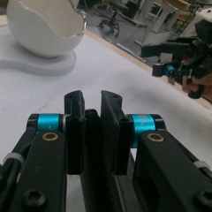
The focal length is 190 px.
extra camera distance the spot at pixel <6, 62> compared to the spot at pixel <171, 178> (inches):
8.6
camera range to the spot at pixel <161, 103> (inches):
16.9
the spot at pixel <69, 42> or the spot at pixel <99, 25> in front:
spot at pixel <69, 42>
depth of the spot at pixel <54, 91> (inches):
11.5
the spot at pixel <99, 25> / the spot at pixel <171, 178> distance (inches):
135.6
